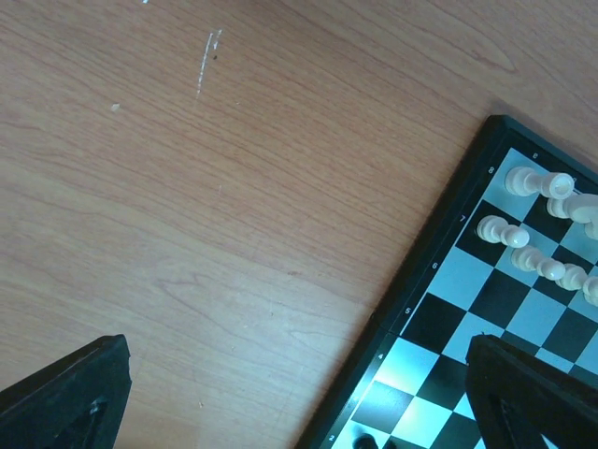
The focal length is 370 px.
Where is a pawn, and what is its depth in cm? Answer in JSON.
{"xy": [492, 229], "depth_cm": 20.7}
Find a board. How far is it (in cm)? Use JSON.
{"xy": [458, 289], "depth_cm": 22.3}
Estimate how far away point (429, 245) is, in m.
0.217
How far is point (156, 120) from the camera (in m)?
0.194
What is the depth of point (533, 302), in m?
0.232
